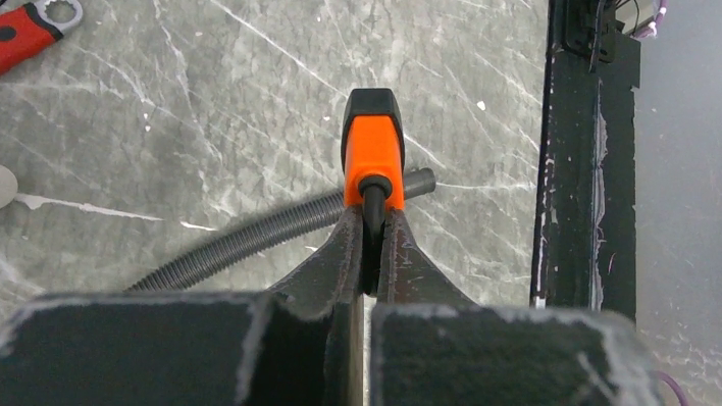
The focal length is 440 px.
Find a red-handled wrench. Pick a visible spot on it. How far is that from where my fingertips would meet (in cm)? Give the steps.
Where the fingertips would meet: at (380, 215), depth: about 14.9 cm
Red-handled wrench: at (7, 39), depth: about 32.2 cm
Ahead = object depth - fingertip depth = 32.2 - 14.9 = 17.3 cm
Right of the fingertips: about -28.3 cm
Down from the fingertips: about -10.9 cm
Total distance = sqrt(ahead^2 + right^2 + down^2) = sqrt(17.3^2 + (-28.3)^2 + (-10.9)^2) = 34.9 cm
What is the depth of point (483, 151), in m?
0.44
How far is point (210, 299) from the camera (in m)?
0.03
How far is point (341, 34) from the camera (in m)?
0.42
